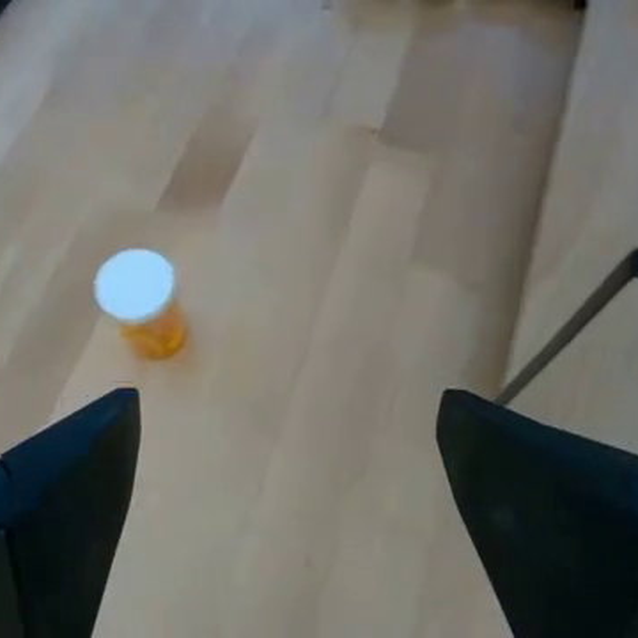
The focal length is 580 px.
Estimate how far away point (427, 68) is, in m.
0.47
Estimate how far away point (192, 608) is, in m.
0.30
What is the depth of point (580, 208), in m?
0.34
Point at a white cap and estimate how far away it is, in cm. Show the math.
Position in the image: (133, 284)
Endpoints: (94, 286), (174, 286)
Size in pixels = 174 - 94 = 80 px
Real size ≈ 4.6 cm
Distance from the camera = focal length × real size / size in pixels = 580 × 4.6 / 80 = 33.4 cm
